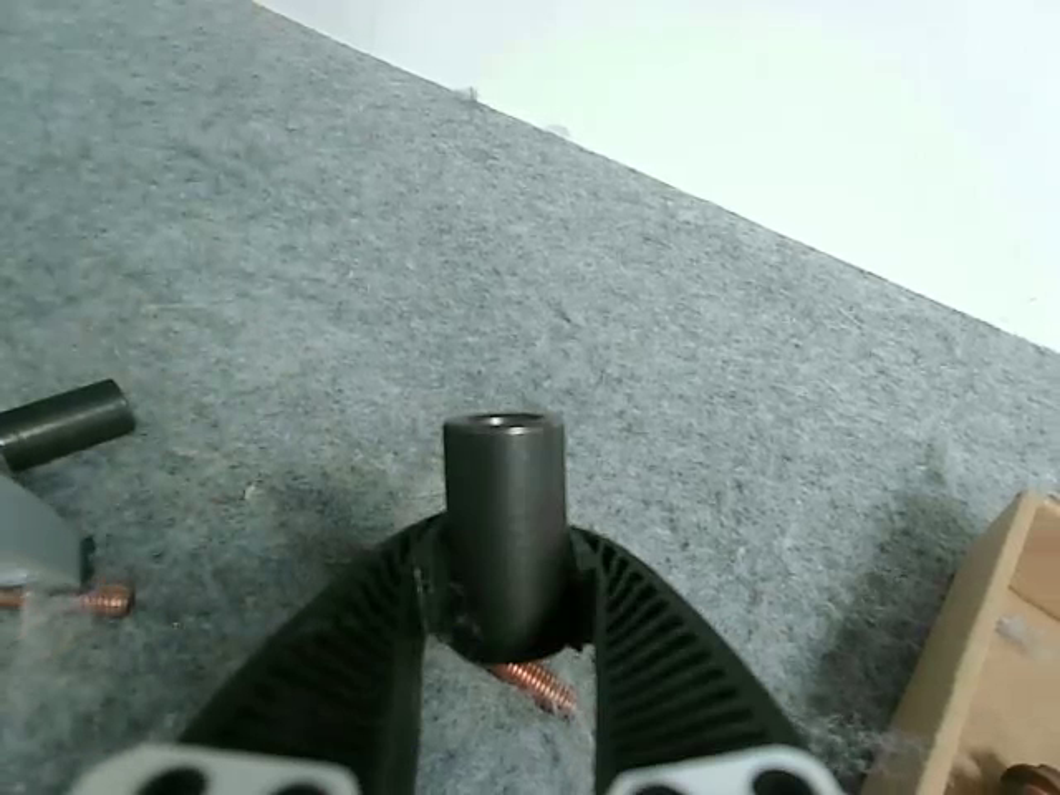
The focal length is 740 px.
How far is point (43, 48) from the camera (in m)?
0.382
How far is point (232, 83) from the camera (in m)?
0.401
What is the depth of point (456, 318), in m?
0.305
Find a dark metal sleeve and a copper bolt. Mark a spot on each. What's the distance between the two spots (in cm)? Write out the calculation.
Dark metal sleeve: pixel (57, 426), depth ≈ 21.2 cm
Copper bolt: pixel (532, 678), depth ≈ 19.9 cm
Difference in the image plane ≈ 15.0 cm
Depth difference = 21.2 − 19.9 = 1.3 cm
Straight-line distance = √(difference in the image plane² + depth difference²) = √(15.0² + 1.3²) = 15.1 cm
